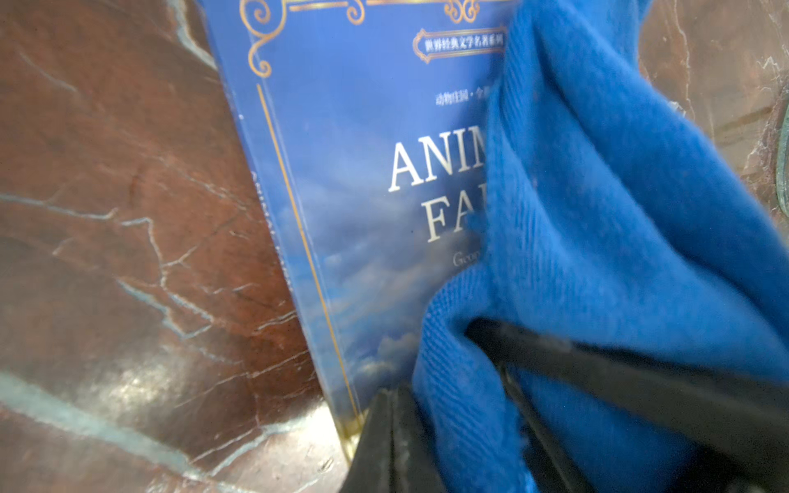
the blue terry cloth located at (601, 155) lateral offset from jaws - Right by 6.3 cm.
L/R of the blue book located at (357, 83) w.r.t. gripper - Left.
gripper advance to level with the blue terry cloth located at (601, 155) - 2.3 cm.
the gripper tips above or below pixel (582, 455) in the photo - Above.
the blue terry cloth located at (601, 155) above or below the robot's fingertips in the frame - Above.
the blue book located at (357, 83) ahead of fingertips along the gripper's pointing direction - 3.1 cm.
